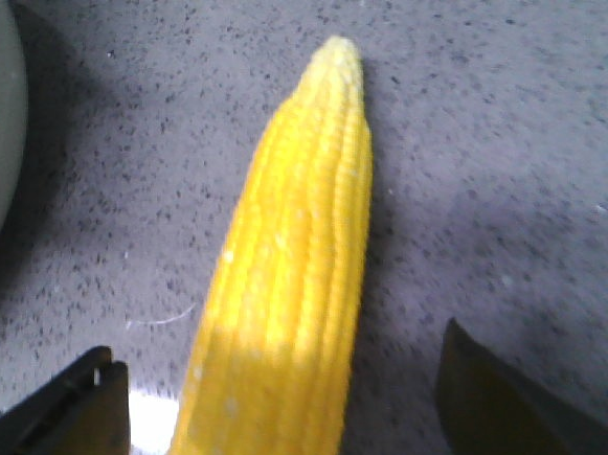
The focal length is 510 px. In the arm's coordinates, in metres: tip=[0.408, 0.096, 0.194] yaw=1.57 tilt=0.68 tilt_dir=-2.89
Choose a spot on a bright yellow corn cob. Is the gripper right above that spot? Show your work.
Bright yellow corn cob: at (260, 426)
Going straight down, the gripper lands at: (304, 382)
Error right in the picture ≈ -0.012 m
Error up in the picture ≈ -0.011 m
Picture right, in the arm's axes = (cos(yaw), sin(yaw)) = (cos(1.57), sin(1.57)) = (0.001, 1.000)
Picture up, in the arm's axes = (-sin(yaw), cos(yaw)) = (-1.000, 0.001)
Move = error right × picture right + error up × picture up = -0.012 × (0.001, 1.000) + (-0.011) × (-1.000, 0.001) = (0.011, -0.012) m
Goal = tip + move = (0.408, 0.096) + (0.011, -0.012) = (0.419, 0.084) m
Length of the move = √(0.011² + (-0.012)²) = 0.016 m
Lined up (within 0.02 m)? 0.016 < 0.02, so yes
